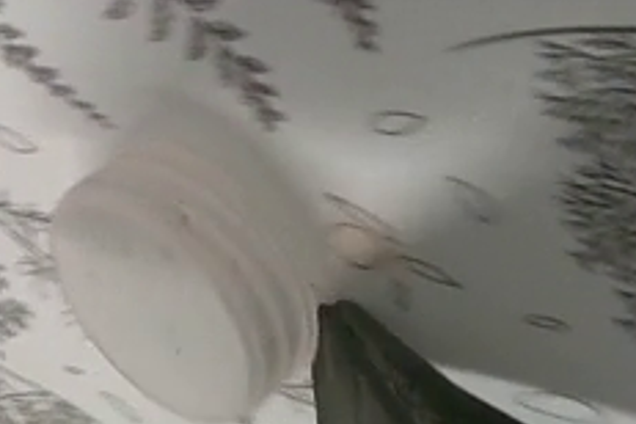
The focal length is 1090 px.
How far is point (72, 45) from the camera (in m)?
0.147
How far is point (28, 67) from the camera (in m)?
0.155
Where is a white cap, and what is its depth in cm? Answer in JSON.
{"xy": [183, 260], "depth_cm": 14.7}
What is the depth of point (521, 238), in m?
0.122
